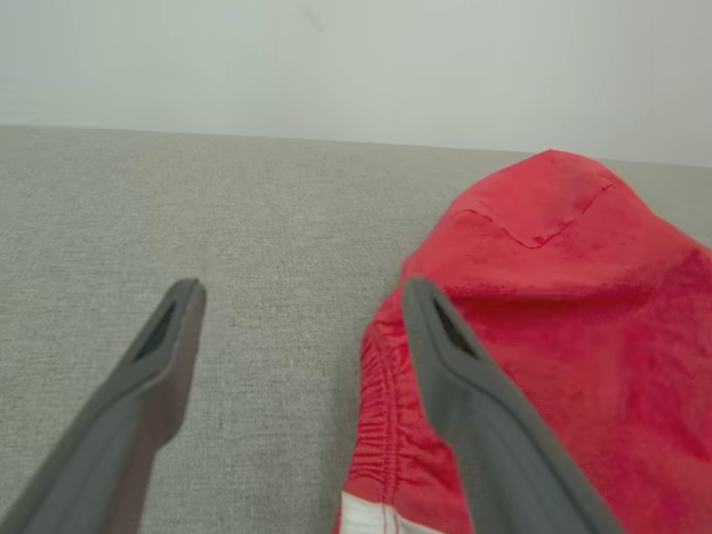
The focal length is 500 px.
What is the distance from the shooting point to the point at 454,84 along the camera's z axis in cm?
67.4

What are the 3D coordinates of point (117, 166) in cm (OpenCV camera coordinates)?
(-17.5, -7.3, 33.8)

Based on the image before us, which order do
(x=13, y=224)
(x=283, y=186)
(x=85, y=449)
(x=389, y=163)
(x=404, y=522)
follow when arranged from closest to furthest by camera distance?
(x=85, y=449), (x=404, y=522), (x=13, y=224), (x=283, y=186), (x=389, y=163)

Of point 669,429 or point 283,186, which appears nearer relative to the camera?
point 669,429

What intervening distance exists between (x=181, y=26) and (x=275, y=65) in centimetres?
12.2

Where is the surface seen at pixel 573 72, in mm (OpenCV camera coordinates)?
(302, -273, 708)

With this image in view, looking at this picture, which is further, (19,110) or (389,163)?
(19,110)

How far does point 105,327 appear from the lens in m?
0.21

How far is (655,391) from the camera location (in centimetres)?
22.6

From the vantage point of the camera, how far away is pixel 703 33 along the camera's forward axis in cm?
72.2

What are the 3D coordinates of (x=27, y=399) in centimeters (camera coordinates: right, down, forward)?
(-12.8, 5.3, 18.2)

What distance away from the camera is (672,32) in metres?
0.71

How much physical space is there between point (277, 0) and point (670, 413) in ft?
1.78

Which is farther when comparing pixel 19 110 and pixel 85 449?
pixel 19 110

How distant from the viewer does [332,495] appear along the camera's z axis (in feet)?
0.60

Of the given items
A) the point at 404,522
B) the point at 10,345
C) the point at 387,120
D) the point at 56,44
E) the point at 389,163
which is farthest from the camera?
the point at 387,120

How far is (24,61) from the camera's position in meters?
0.52

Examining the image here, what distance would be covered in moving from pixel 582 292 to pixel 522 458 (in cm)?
15.2

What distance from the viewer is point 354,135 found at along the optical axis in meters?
0.68

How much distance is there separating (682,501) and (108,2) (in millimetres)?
638

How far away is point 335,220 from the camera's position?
1.037 ft

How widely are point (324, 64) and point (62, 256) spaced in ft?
1.51

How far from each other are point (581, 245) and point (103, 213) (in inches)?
10.18
